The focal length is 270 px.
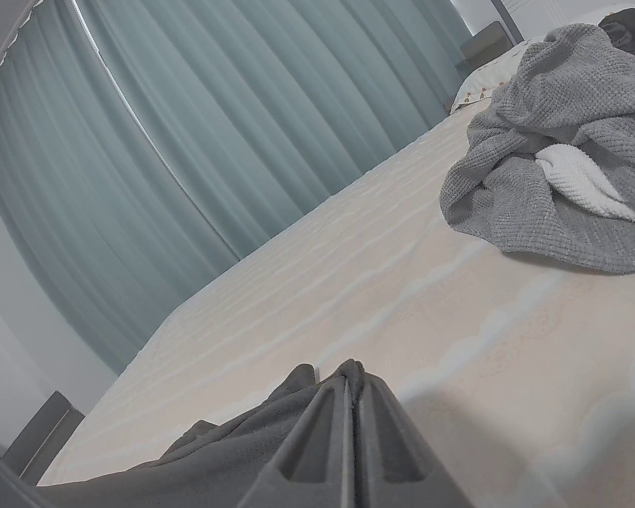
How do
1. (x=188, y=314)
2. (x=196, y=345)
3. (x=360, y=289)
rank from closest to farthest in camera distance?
1. (x=360, y=289)
2. (x=196, y=345)
3. (x=188, y=314)

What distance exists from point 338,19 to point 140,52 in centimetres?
105.6

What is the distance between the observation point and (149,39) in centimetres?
104.4

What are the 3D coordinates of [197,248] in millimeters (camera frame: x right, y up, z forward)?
(-673, 27, 1439)

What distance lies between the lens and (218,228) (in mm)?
1394

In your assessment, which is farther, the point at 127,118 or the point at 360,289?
the point at 127,118

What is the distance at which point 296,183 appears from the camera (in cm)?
129.4

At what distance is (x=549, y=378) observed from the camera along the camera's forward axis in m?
0.082

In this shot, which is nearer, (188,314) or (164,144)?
(188,314)

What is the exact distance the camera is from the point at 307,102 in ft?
3.793

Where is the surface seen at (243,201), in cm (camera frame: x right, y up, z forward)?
(-38.3, 26.4, 133.9)

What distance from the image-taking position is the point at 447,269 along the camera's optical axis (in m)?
0.192

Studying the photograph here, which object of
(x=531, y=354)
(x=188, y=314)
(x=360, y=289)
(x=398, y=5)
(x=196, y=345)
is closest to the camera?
(x=531, y=354)

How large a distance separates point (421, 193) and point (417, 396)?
315 millimetres

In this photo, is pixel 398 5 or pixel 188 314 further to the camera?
pixel 398 5

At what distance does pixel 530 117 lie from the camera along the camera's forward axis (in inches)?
5.61

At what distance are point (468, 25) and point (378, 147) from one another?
0.830 metres

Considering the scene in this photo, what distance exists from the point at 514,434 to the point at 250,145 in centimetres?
137.1

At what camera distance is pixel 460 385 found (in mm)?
112

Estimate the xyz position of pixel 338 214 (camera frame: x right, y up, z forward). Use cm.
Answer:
(4.9, 9.4, 62.6)

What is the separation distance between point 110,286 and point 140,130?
40.94 inches

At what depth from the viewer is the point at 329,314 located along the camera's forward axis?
0.258 meters

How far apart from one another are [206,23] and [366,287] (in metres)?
1.534
